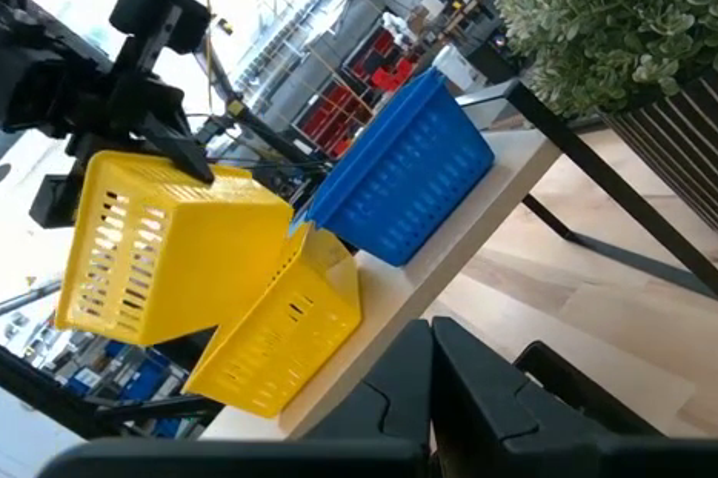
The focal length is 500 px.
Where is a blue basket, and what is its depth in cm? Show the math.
Pixel: (417, 160)
Edge pixels: (349, 240), (461, 109)
Apparent size = √((461 - 349)² + (240 - 109)²) = 172 px
Actual size ≈ 9.4 cm
Depth = focal length · actual size / apparent size = 500 · 9.4 / 172 = 27.3 cm
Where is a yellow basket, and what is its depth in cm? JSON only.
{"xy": [268, 352], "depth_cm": 28.2}
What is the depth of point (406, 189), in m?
0.28
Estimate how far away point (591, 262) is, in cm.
41.8
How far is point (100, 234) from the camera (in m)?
0.27
